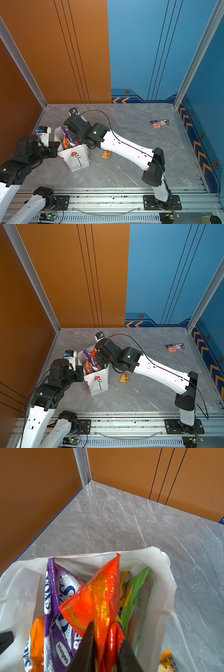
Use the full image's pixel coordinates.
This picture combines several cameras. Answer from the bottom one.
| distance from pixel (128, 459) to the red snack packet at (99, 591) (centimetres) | 56.5 |
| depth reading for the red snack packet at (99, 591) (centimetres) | 8.5 |
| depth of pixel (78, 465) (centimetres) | 57.7 |
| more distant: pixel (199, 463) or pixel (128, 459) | pixel (128, 459) |
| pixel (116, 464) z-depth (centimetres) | 52.6 |
